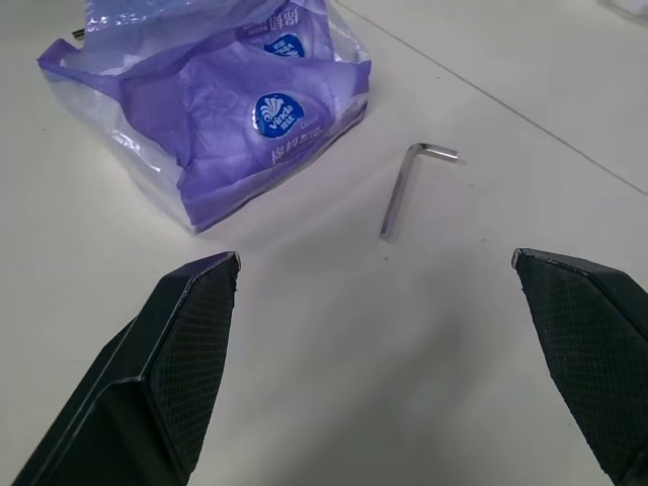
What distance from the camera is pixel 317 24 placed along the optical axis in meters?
0.229

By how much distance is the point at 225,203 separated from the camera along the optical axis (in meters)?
0.190

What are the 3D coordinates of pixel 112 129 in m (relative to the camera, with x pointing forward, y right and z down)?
(0.193, -0.101, -0.055)

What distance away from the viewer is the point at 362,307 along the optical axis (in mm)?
174

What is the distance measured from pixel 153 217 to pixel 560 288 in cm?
17.1

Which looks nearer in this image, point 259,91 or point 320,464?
point 320,464

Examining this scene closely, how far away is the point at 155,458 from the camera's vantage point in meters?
0.063

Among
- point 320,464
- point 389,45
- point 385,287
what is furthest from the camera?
point 389,45

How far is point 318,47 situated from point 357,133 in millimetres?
53

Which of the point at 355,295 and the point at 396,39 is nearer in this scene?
the point at 355,295

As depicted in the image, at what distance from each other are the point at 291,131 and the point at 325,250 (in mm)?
61

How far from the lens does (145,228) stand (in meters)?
0.188

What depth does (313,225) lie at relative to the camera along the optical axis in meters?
0.200

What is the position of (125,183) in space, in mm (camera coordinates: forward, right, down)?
(200, -98, -29)

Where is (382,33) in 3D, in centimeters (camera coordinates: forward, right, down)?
(29.6, 4.5, -15.4)

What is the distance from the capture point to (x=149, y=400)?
0.059 metres

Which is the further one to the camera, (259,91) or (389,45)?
(389,45)

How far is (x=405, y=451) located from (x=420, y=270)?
0.077 m

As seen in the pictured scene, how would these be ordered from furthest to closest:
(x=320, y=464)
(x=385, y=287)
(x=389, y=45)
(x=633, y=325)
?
(x=389, y=45)
(x=385, y=287)
(x=320, y=464)
(x=633, y=325)

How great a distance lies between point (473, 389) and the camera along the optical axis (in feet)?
0.486

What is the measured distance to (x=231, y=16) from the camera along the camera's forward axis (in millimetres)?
209

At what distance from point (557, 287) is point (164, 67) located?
183 mm
